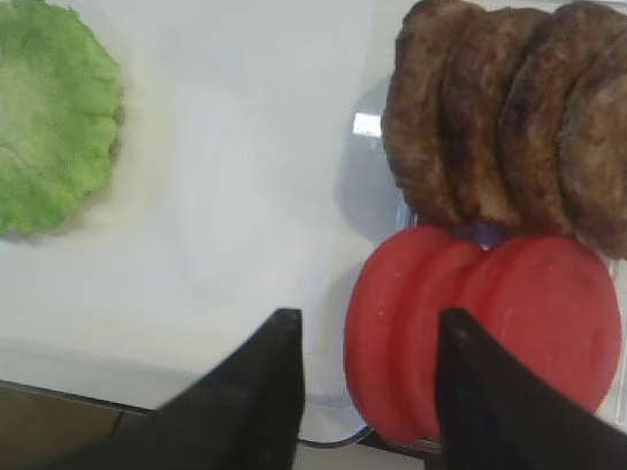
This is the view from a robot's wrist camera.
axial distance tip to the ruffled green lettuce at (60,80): 181 mm
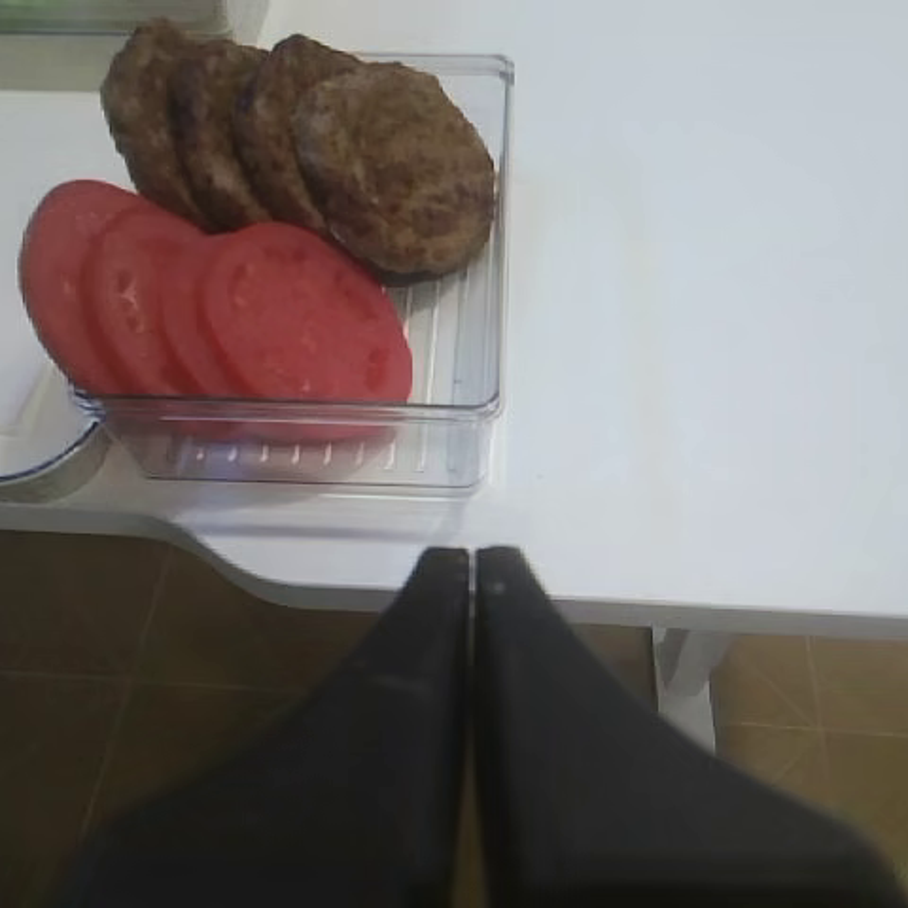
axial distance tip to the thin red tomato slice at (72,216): 194 mm
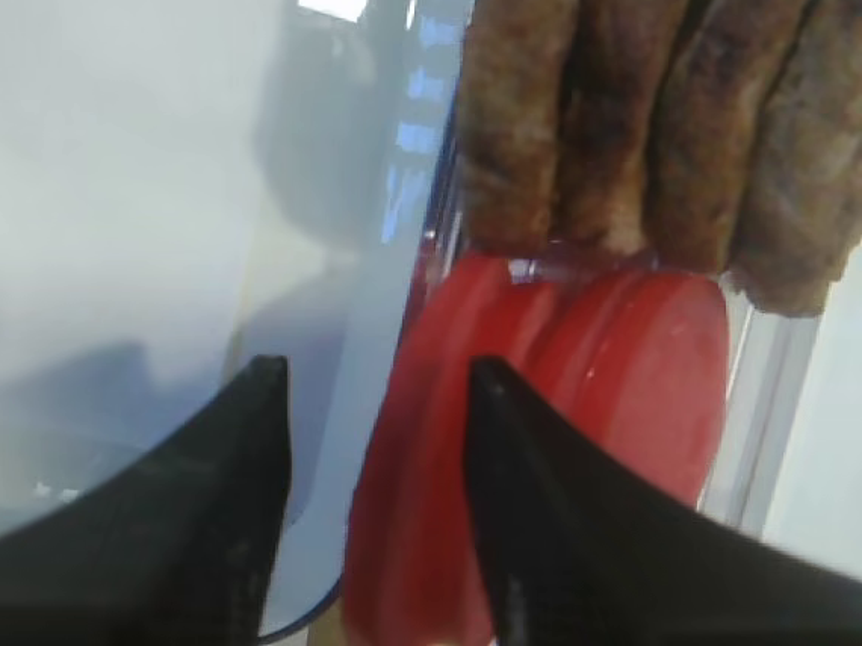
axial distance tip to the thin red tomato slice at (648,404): 33 mm
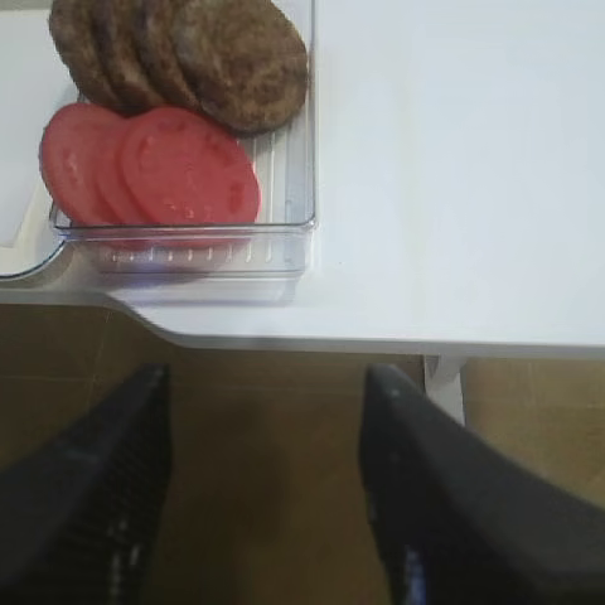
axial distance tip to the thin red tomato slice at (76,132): 217 mm
